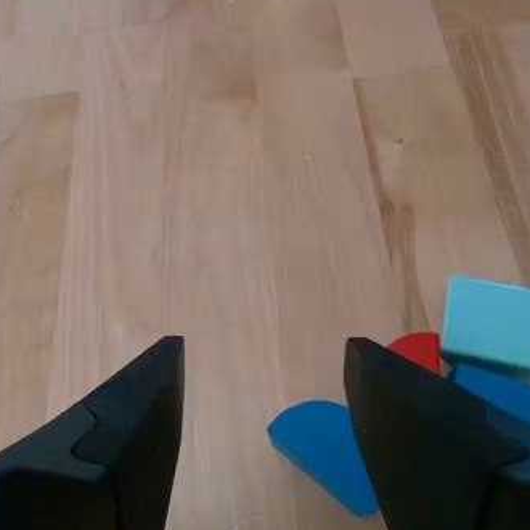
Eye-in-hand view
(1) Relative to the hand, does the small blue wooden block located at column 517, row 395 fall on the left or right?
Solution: right
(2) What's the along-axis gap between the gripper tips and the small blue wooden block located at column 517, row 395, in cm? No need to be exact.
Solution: about 4 cm
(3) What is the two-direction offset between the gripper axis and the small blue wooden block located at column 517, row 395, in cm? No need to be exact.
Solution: 8 cm right / 3 cm down
